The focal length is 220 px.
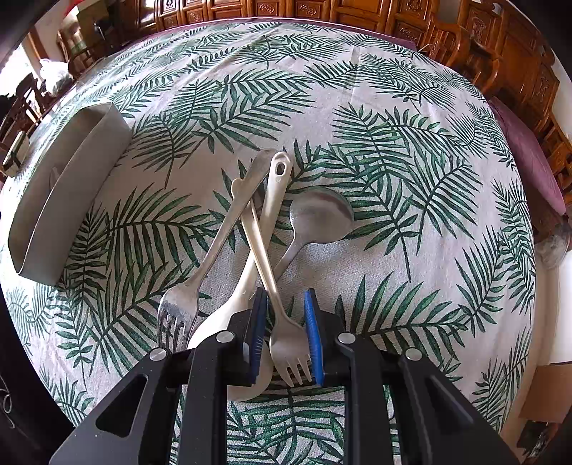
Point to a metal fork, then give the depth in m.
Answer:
(211, 250), 0.141 m

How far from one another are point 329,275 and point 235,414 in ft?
0.37

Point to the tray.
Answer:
(61, 193)

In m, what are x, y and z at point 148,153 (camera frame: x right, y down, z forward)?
(-0.139, -0.090, 0.181)

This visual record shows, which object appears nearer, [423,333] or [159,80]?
[423,333]

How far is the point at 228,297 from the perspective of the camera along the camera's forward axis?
5.36 inches

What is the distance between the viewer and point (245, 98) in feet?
0.67

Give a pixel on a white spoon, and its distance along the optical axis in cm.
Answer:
(243, 286), 12.8 cm

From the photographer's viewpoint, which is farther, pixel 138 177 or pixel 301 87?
pixel 301 87

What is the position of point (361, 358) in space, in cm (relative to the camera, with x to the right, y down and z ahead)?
(2.7, 4.1, 6.6)

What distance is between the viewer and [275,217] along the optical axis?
15.2 centimetres

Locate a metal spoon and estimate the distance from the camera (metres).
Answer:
[318,215], 0.145 metres

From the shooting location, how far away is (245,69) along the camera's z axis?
0.23 metres

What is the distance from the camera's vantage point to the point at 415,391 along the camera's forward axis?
4.8 cm

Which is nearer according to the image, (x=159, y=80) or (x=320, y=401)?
(x=320, y=401)

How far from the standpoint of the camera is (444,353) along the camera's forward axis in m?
0.12

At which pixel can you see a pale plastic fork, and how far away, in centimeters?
(268, 274), 13.0 centimeters

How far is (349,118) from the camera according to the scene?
0.624ft

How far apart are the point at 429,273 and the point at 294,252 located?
10.4 centimetres

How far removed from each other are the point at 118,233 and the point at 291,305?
0.518 feet

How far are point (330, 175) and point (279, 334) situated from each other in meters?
0.12

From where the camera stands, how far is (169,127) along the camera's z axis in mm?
193
